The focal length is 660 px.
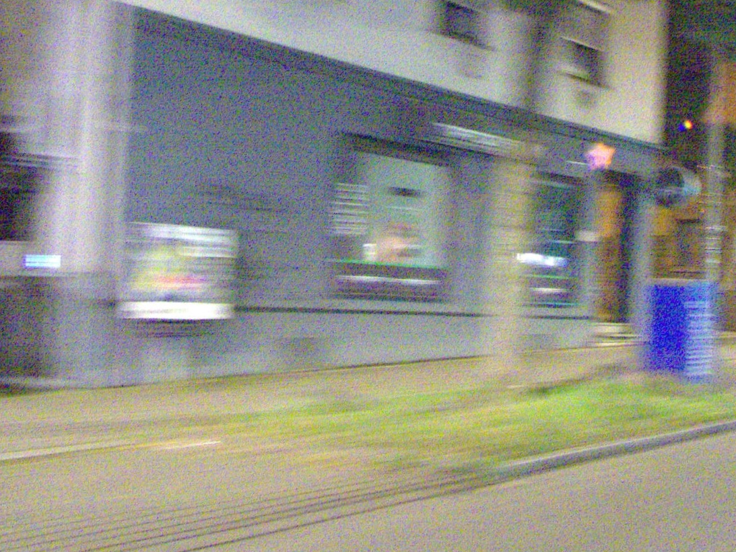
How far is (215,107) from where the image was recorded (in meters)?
8.08

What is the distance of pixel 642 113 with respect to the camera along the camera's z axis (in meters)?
13.3

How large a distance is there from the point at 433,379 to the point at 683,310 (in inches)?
121

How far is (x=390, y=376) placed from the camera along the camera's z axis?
8.60 metres

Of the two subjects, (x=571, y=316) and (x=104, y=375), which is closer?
(x=104, y=375)

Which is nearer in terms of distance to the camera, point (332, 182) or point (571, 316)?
point (332, 182)

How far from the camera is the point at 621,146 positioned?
510 inches

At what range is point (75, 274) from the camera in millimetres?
7500

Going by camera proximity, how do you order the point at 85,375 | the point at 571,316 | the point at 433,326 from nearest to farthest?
the point at 85,375 < the point at 433,326 < the point at 571,316

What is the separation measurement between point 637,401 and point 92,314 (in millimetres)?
5909

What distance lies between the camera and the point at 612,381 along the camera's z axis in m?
8.76

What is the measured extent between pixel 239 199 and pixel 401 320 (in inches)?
121

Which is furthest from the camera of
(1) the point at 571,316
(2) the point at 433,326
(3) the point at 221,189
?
(1) the point at 571,316

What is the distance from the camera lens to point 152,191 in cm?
765

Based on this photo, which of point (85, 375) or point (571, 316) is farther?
point (571, 316)

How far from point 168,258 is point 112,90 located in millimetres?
1942

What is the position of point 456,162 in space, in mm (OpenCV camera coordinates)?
(1371, -1717, 10482)

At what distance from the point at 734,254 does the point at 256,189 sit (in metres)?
20.7

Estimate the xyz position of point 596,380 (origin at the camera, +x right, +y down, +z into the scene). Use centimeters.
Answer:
(263, 116, 787)

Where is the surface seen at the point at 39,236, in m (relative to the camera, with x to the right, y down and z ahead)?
(-5.46, -0.63, 10.66)

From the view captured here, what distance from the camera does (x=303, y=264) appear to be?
890cm

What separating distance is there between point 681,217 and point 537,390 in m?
20.3

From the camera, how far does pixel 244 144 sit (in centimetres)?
832
